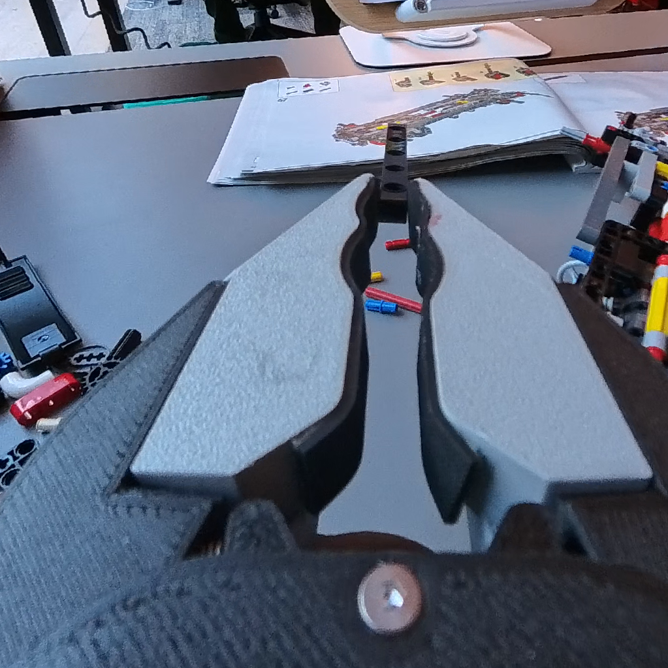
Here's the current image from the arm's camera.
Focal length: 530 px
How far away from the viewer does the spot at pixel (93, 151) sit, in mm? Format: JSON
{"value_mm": 396}
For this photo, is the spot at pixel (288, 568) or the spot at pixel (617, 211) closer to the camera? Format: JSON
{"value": "spot at pixel (288, 568)"}
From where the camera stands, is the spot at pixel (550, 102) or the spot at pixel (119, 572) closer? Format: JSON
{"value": "spot at pixel (119, 572)"}
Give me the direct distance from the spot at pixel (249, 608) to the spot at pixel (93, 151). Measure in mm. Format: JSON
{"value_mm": 414}
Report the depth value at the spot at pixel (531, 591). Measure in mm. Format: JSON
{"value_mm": 54}
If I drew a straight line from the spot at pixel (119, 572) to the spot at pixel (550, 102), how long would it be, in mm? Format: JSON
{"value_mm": 406}
